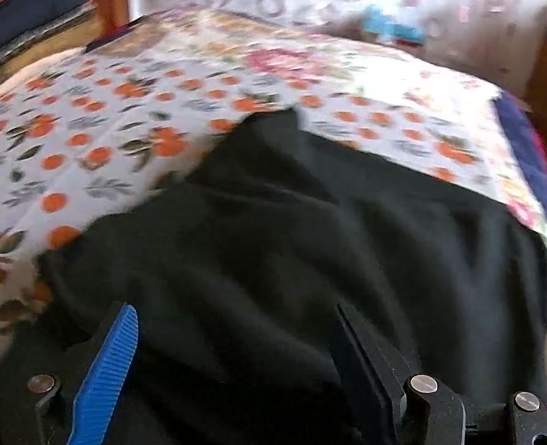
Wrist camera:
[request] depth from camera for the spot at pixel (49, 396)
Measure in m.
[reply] 0.065 m
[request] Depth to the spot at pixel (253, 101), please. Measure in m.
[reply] 0.432 m
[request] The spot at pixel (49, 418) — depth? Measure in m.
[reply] 0.062 m
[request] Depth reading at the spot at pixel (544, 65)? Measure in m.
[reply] 1.492 m
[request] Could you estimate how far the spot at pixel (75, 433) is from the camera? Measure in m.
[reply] 0.061 m
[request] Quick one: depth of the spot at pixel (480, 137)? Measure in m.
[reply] 0.958 m
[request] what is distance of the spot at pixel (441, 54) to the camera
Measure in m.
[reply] 1.778 m
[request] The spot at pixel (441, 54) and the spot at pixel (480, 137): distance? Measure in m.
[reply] 1.099 m
